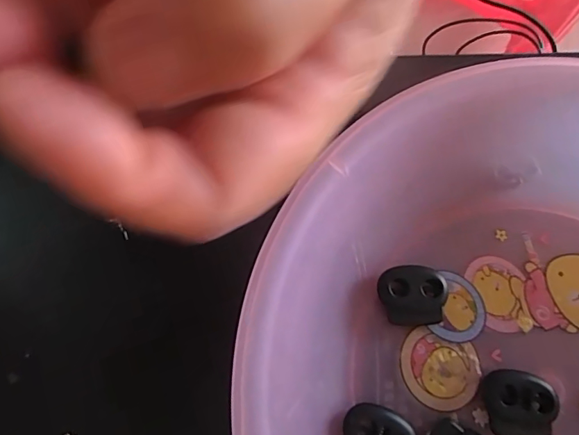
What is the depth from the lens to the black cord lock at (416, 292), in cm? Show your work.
Opposite edges: (377, 295), (447, 295)
Real span parallel to the image plane: about 2.3 cm
Apparent span = 447 - 377 = 70 px
Focal length: about 470 px
Depth = focal length * real span / apparent span = 470 * 2.3 / 70 = 15.4 cm
